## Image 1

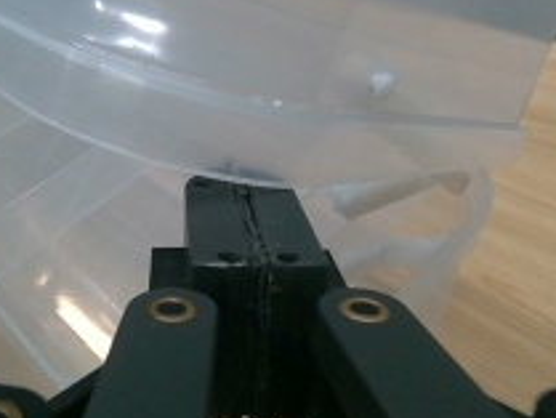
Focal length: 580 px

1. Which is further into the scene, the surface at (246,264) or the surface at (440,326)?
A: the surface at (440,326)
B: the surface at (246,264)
A
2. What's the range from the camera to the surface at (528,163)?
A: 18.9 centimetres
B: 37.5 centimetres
B
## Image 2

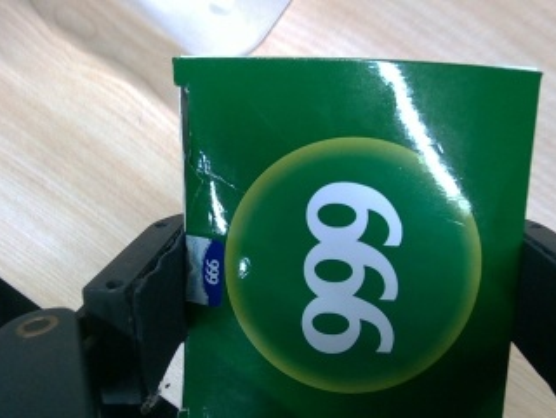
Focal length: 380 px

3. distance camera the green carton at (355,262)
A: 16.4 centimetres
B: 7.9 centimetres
B
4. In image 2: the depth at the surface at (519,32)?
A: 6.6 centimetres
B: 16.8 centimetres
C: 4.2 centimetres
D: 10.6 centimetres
B
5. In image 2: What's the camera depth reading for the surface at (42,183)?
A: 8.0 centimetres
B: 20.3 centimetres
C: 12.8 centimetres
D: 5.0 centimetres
B
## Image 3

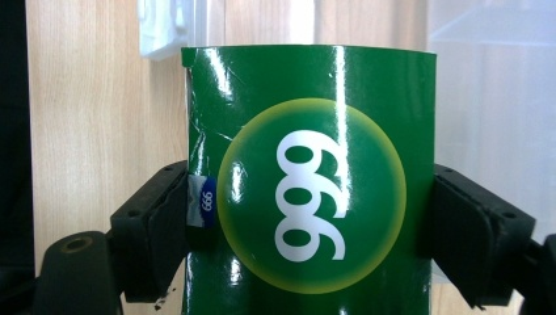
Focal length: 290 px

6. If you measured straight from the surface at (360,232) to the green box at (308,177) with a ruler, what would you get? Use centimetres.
2.1 centimetres
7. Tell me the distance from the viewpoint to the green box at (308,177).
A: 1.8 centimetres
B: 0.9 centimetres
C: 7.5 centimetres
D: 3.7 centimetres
C
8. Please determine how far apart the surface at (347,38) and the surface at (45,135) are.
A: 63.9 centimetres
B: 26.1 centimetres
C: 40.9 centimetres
B
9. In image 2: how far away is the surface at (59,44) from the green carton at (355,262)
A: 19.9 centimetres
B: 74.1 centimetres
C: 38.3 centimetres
A
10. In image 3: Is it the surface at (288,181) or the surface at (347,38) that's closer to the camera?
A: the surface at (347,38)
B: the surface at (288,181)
B
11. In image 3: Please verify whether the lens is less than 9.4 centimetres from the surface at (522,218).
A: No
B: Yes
B
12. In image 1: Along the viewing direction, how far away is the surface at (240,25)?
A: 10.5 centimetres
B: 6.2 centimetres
A
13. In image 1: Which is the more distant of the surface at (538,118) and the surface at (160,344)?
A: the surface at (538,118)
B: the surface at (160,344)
A
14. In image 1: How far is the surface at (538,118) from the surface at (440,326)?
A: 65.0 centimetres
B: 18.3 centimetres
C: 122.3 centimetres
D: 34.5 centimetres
B
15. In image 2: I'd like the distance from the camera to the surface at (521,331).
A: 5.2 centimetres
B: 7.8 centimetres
B
